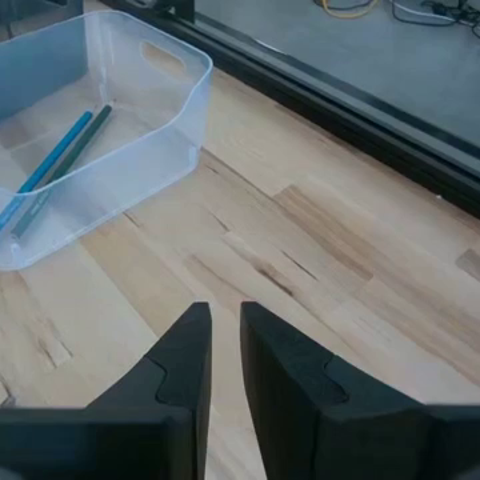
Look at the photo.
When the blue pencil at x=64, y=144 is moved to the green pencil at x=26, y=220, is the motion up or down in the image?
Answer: down
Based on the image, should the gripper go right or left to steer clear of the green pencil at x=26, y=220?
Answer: right
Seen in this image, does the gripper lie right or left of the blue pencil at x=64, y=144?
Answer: right
